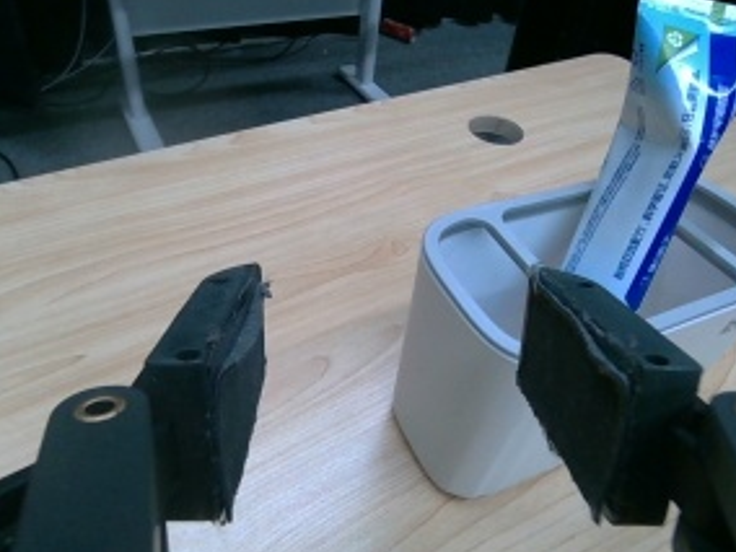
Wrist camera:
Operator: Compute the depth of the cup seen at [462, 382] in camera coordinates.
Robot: 20.7 centimeters
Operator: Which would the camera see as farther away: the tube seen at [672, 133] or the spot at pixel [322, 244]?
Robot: the spot at pixel [322, 244]
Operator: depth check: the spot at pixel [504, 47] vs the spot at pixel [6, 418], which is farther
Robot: the spot at pixel [504, 47]
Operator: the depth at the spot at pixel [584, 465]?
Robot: 8.2 centimeters
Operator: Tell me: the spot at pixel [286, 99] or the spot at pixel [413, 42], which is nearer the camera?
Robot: the spot at pixel [286, 99]
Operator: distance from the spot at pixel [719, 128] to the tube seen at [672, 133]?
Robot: 1.5 centimeters
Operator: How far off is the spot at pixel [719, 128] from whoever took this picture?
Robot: 20.5 centimeters
